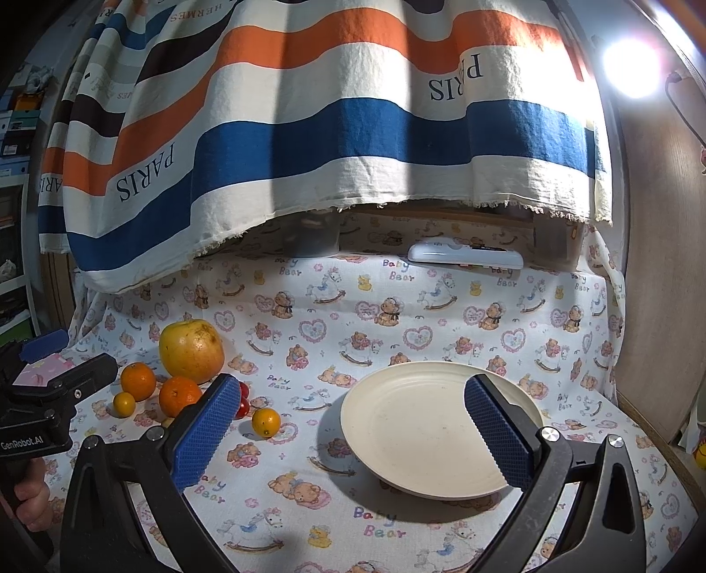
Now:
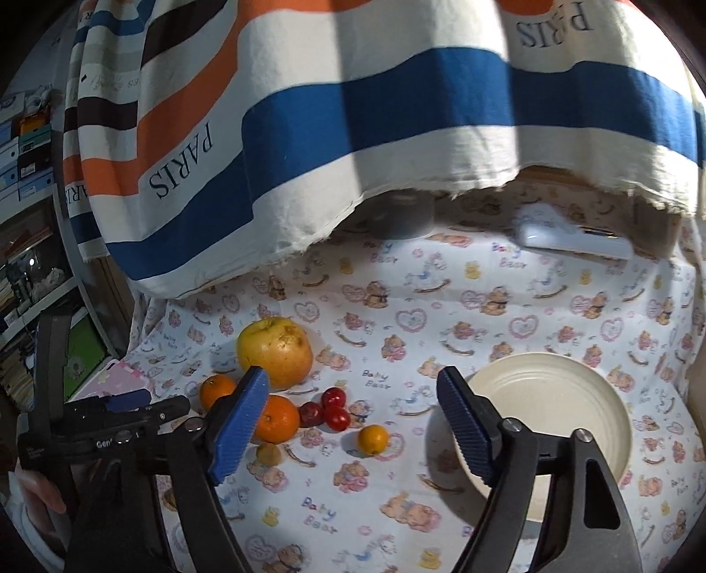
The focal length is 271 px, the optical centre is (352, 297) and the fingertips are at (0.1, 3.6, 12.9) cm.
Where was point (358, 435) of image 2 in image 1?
[252, 418]
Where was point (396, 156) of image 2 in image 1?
[306, 184]
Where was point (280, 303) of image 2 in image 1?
[203, 312]
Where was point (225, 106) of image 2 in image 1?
[188, 132]
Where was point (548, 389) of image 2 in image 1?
[448, 394]
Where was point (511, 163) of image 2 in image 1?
[396, 188]
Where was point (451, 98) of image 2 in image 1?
[346, 135]
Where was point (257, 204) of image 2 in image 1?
[194, 205]
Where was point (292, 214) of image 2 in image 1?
[216, 212]
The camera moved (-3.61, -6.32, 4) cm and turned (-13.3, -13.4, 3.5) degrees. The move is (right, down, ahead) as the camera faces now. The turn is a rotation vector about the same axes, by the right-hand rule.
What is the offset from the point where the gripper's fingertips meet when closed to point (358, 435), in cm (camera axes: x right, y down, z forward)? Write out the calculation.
Match in image 1: (252, 418)
Lens distortion: noticeable, but triangulation still works here
Corrected for the turn = (252, 418) rotated by (13.3, 13.4, -3.5) degrees = (329, 348)
Parallax in y = 348 - 435 = -87 px
Pixels from centre = 348 - 297 = 51 px
Depth = (focal length * move down - pixels from centre * move ahead) / parallax = (271 * (-6.32) - 51 * 4) / (-87) = (-1712.72 - 204) / (-87) = -1916.72 / (-87) = 22.0 cm
Right of the camera ~ 0.5 cm
Down from the camera ~ 12.4 cm
Offset = (right, down, depth) - fingertips = (0.5, 12.4, 22.0) - (0.1, 3.6, 12.9) = (0.4, 8.8, 9.1) cm
If I closed now, would that point be between the fingertips? no
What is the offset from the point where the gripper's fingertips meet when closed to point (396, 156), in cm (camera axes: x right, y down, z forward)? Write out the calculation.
Match in image 1: (306, 184)
Lens distortion: too large to triangulate
Estimated depth ~ 20.2 cm
Right of the camera ~ 3.7 cm
Down from the camera ~ -11.7 cm
Offset = (right, down, depth) - fingertips = (3.7, -11.7, 20.2) - (0.1, 3.6, 12.9) = (3.6, -15.3, 7.3) cm
If I closed now, would that point be between the fingertips? no
